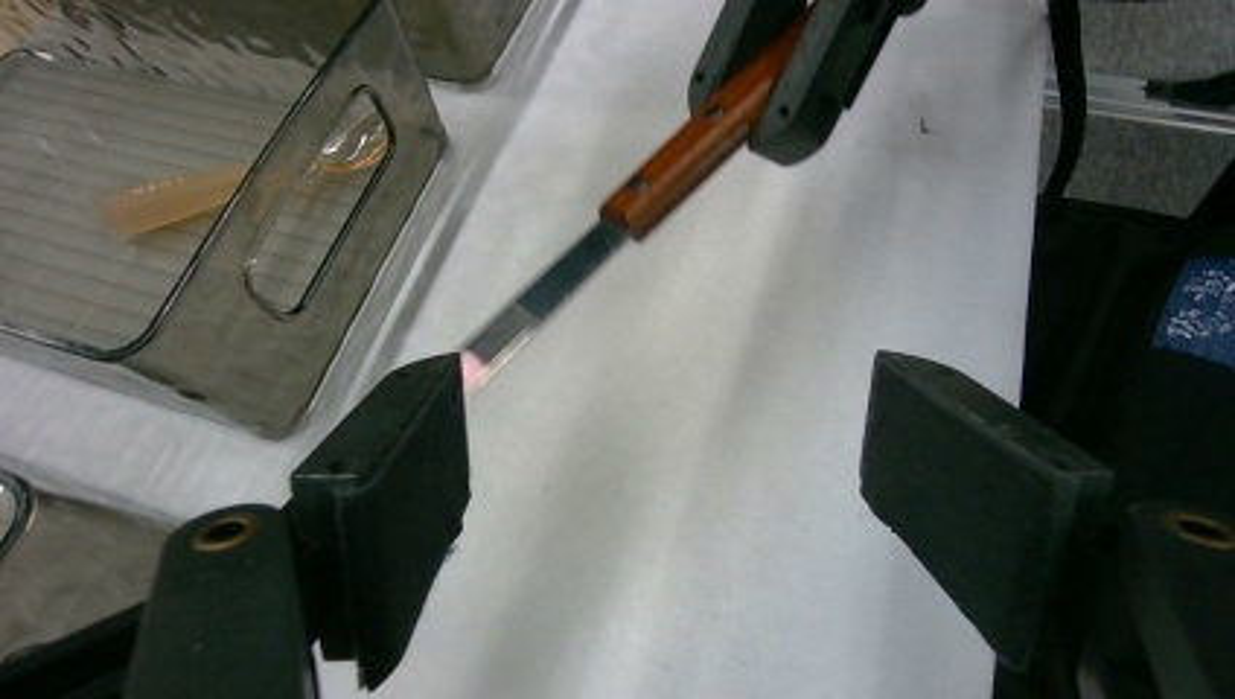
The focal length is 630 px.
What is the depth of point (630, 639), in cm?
19.2
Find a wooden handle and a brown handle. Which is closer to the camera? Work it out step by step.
Wooden handle: pixel (152, 205), depth ~ 25.5 cm
Brown handle: pixel (717, 129), depth ~ 15.3 cm
Comparison: 15.3 < 25.5
Closer to the camera: brown handle
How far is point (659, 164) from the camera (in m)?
0.149
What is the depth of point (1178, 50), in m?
1.093
